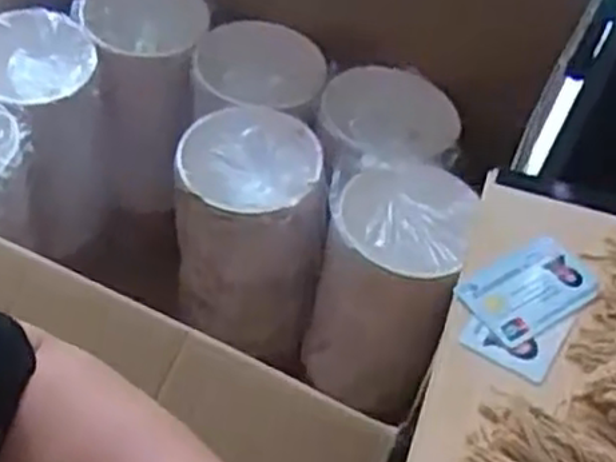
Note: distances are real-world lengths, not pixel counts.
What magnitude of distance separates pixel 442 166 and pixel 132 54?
0.43m

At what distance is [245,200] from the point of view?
3.152ft

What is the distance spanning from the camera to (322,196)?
0.98 meters

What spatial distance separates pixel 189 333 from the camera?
830 mm

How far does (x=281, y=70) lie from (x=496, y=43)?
319 mm

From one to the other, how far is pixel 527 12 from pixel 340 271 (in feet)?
1.34

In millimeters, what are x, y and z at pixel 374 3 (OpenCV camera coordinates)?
(94, -322, 1232)

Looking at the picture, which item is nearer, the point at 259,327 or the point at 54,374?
the point at 54,374

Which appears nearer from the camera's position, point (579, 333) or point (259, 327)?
point (579, 333)

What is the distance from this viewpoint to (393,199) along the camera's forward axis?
3.326 feet

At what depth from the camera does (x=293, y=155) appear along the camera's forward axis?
1010 millimetres

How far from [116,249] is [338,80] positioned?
0.45 meters

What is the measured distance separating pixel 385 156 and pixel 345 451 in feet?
1.23

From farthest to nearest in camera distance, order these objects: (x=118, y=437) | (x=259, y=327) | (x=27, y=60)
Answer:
1. (x=259, y=327)
2. (x=27, y=60)
3. (x=118, y=437)

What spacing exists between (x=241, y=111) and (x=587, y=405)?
25.90 inches

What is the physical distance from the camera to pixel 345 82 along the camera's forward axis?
115.4cm

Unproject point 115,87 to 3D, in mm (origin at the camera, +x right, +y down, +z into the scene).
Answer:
(-261, -195, 1166)

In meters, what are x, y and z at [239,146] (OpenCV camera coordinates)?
(-0.082, -0.102, 1.040)

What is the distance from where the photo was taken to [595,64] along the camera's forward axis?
1.09 m

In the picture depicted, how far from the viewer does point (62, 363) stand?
363mm

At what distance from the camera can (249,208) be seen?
0.96m

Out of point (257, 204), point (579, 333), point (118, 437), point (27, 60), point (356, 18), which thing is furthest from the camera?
point (356, 18)
